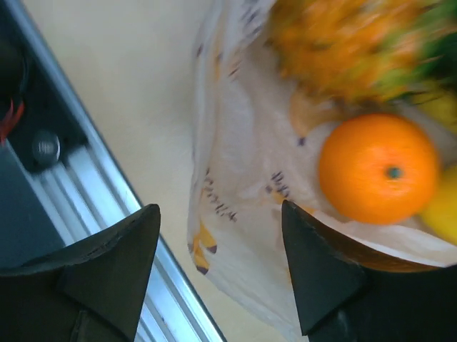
- Compute the lateral displacement of the lemon at x=438, y=215 from the center of the fingertips. [cm] Number only. Count left as positive.
= -16.4
- Does the TCP fall short of the lemon at x=438, y=215 after 7 centimetres along its heading? Reply YES or NO.
= NO
